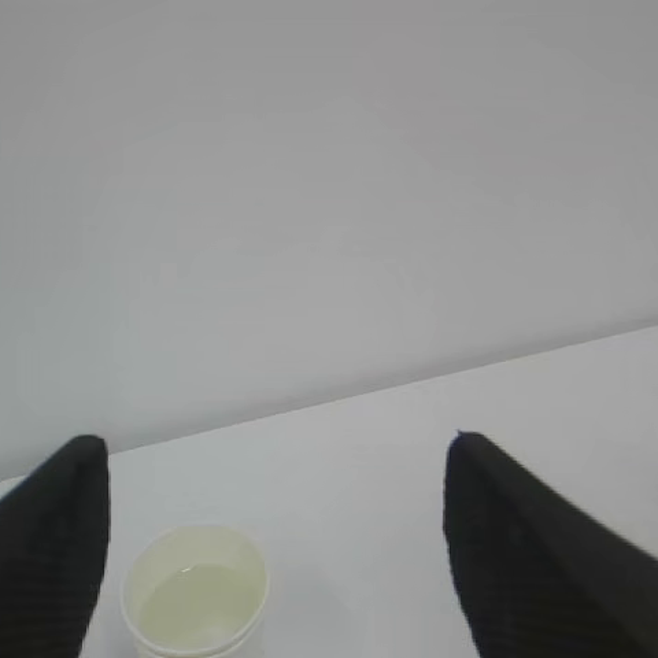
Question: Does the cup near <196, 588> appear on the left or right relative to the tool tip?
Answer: left

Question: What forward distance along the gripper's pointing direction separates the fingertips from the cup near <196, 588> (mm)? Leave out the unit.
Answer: 179

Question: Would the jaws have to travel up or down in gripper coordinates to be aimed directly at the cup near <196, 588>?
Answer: down

